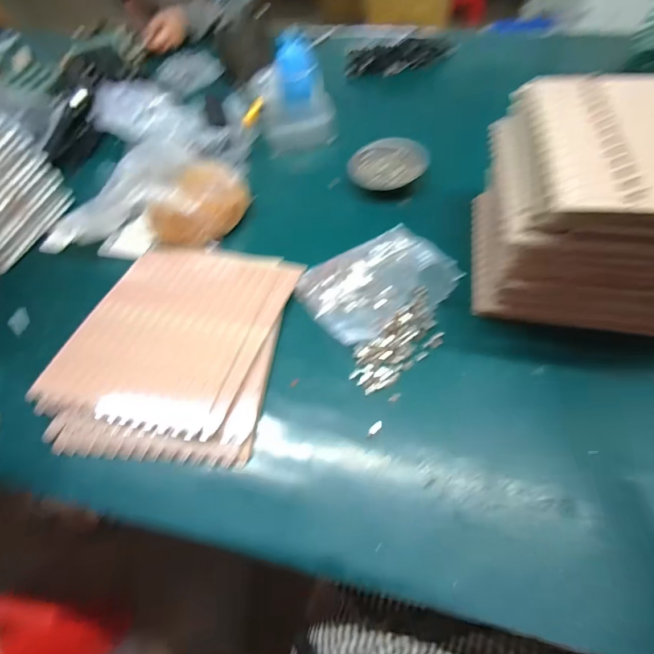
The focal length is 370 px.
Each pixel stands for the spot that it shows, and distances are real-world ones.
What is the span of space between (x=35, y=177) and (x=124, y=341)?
1.369 ft

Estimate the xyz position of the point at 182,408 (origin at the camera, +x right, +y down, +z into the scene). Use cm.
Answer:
(-17.5, 9.9, 45.3)

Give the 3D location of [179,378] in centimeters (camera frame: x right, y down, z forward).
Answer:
(-18.8, 6.6, 47.8)

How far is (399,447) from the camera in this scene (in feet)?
1.398

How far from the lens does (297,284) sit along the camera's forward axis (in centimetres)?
56.2

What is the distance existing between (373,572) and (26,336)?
0.591 m

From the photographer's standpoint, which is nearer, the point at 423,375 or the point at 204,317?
the point at 423,375

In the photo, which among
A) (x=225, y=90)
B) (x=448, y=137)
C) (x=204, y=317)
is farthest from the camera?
(x=448, y=137)

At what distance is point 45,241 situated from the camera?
0.689 meters

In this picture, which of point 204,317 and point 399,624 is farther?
point 204,317

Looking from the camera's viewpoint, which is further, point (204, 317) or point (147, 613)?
point (147, 613)

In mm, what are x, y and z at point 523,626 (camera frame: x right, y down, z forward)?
(178, 271, 330)

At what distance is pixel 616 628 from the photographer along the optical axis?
1.101 feet

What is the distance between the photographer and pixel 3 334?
56.9 centimetres

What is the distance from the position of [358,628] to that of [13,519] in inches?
29.88

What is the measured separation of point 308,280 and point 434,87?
30.20 inches

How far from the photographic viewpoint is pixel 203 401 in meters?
0.456

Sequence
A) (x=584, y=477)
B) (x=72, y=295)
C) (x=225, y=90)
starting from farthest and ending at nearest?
1. (x=225, y=90)
2. (x=72, y=295)
3. (x=584, y=477)

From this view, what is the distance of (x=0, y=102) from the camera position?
0.732 m

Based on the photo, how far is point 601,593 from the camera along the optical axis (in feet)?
1.145

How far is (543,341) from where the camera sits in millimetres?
496

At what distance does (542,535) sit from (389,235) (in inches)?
17.74

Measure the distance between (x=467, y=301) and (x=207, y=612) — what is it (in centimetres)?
106.6
